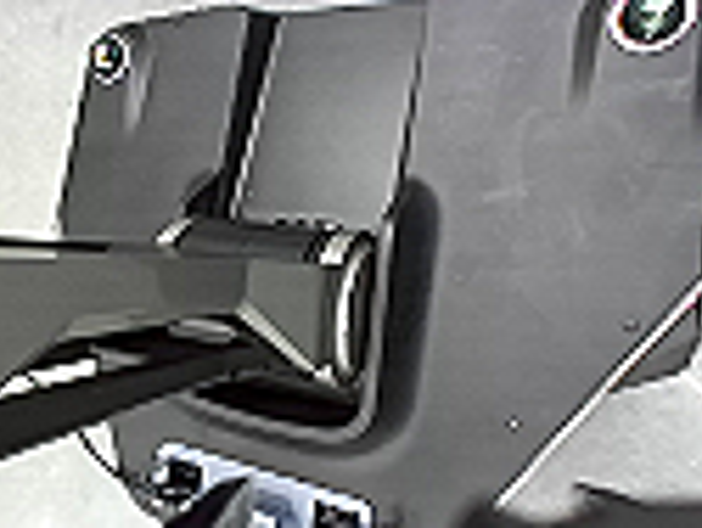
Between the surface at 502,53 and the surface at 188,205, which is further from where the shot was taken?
The surface at 188,205.
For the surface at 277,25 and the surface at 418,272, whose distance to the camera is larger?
The surface at 277,25.
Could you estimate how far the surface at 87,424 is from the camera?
21.3 cm.
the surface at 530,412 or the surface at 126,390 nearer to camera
The surface at 126,390.
